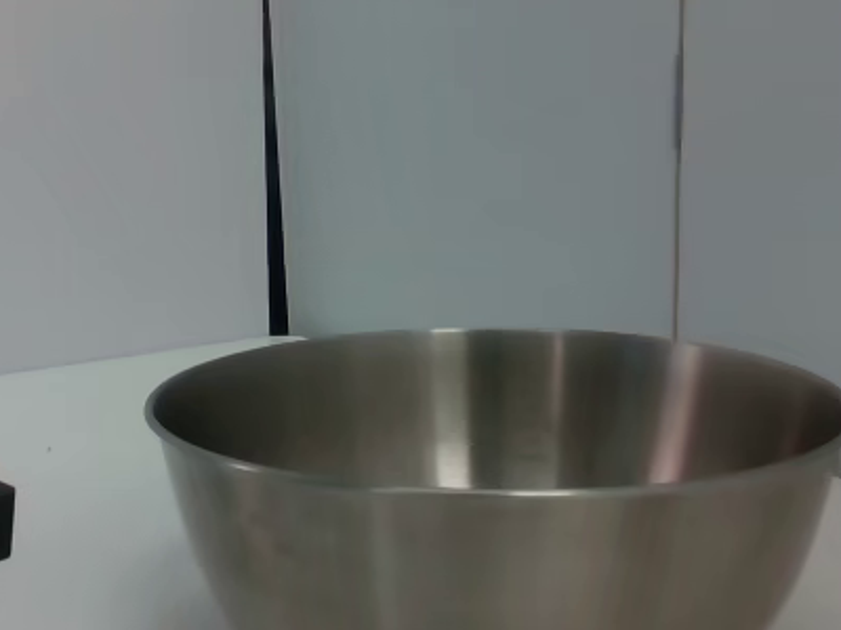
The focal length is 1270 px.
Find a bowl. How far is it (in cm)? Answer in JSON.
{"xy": [499, 519], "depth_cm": 31.5}
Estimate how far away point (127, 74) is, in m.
0.90
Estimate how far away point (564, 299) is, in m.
0.75
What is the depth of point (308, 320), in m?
1.02
